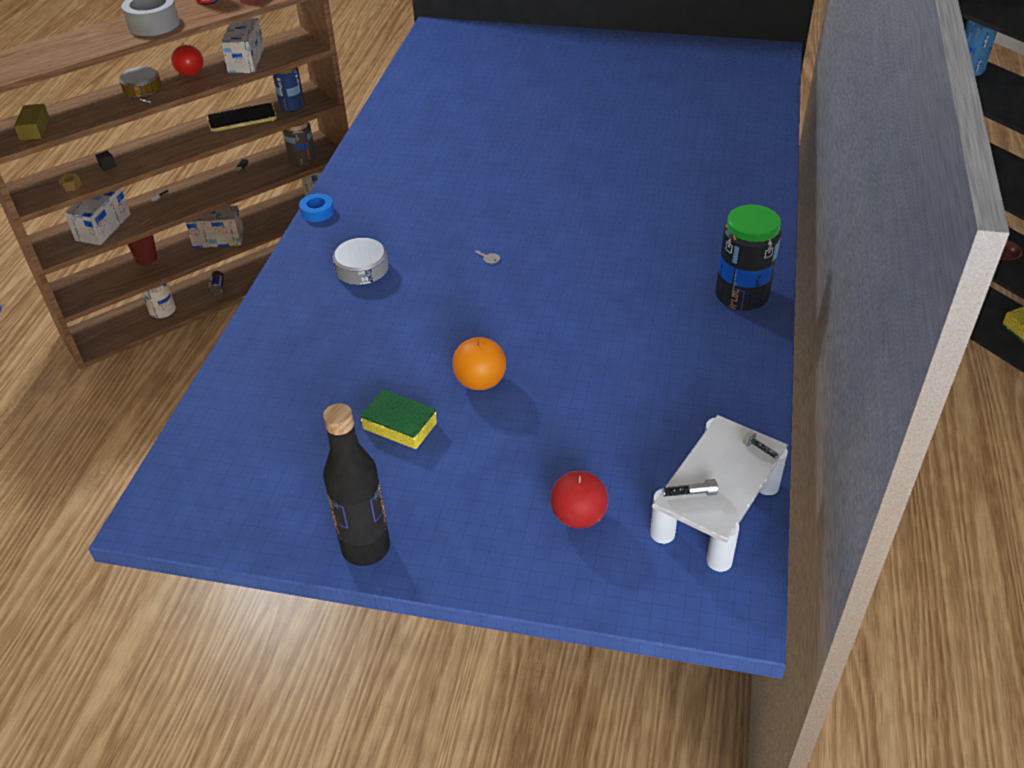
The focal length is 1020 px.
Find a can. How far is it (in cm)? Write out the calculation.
Pixel: (360, 261)
Endpoints: (333, 261), (387, 261)
Size in pixels = 387 − 333 = 54 px
True size ≈ 8.4 cm
Depth = focal length × true size ÷ size in pixels = 1020 × 8.4 ÷ 54 = 158.7 cm
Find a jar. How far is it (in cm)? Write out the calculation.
Pixel: (748, 257)
Endpoints: (739, 309), (756, 205)
Size in pixels = √((756 − 739)² + (309 − 205)²) = 105 px
True size ≈ 15.3 cm
Depth = focal length × true size ÷ size in pixels = 1020 × 15.3 ÷ 105 = 148.6 cm
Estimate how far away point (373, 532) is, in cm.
118.8
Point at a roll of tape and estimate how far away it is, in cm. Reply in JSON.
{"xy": [316, 212], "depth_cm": 172.0}
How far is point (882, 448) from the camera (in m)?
0.918
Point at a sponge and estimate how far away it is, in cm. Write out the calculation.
Pixel: (399, 418)
Endpoints: (368, 406), (429, 430)
Size in pixels = √((429 − 368)² + (430 − 406)²) = 66 px
True size ≈ 9.1 cm
Depth = focal length × true size ÷ size in pixels = 1020 × 9.1 ÷ 66 = 140.6 cm
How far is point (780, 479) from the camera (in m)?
1.270
